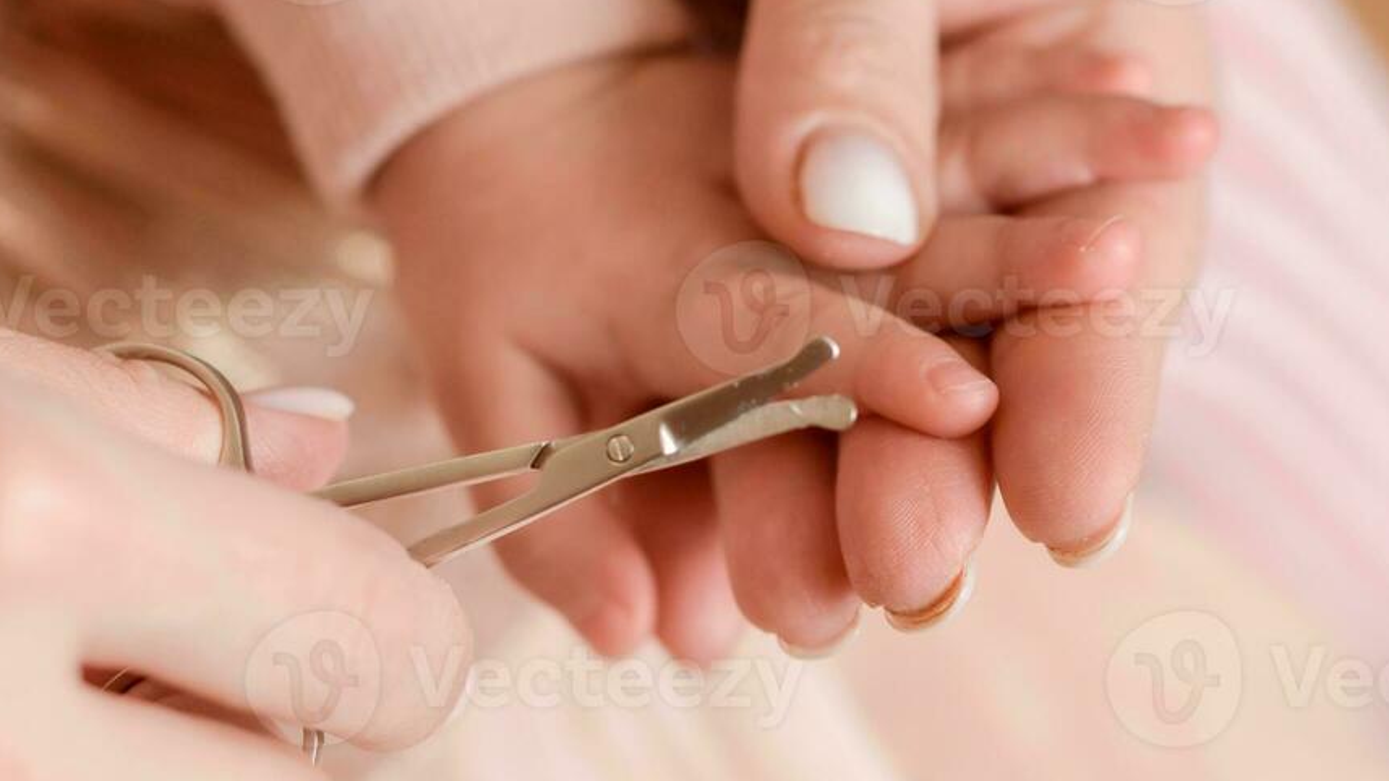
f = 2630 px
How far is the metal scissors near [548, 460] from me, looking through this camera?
261mm.
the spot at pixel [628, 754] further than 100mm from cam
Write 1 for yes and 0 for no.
1
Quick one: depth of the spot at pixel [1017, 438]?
251mm.
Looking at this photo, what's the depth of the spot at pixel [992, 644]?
380mm.
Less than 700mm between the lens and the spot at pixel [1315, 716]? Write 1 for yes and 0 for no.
1
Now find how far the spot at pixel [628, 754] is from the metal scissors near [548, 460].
70mm.
